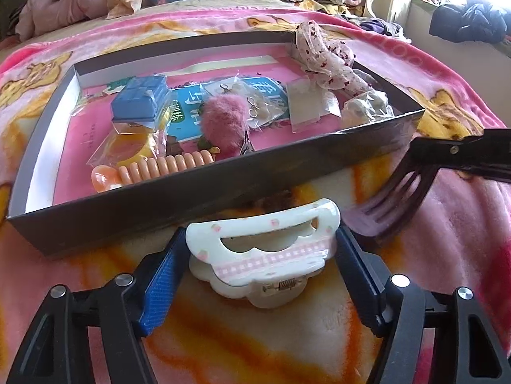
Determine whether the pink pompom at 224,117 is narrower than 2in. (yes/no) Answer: yes
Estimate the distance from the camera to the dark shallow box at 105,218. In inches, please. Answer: 3.8in
